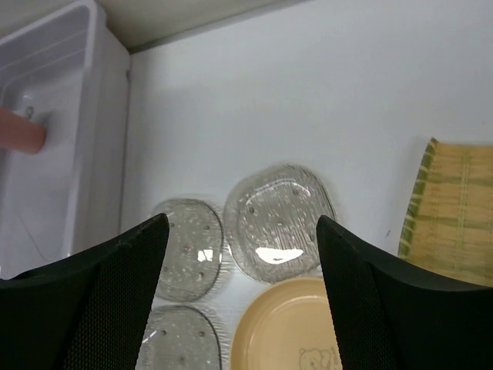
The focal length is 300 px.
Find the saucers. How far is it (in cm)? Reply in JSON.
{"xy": [280, 220], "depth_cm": 39.6}
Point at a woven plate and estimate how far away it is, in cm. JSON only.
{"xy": [454, 216], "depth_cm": 31.0}
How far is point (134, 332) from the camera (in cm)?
10.8
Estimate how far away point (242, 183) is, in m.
0.430
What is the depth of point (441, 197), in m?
0.312
